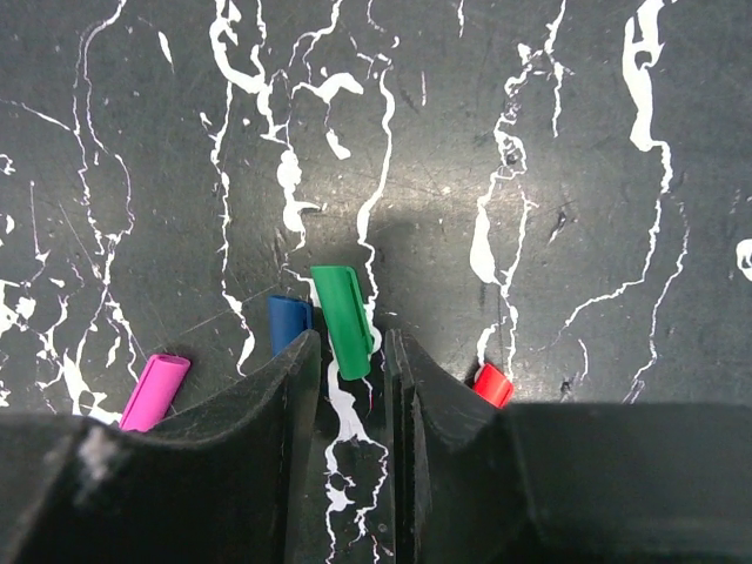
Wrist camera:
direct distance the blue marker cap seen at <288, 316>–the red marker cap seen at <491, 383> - 3 inches
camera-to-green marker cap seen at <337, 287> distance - 6 inches
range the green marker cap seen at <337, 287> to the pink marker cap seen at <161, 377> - 3 inches
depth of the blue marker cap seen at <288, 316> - 6 inches
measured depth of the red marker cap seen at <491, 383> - 6 inches
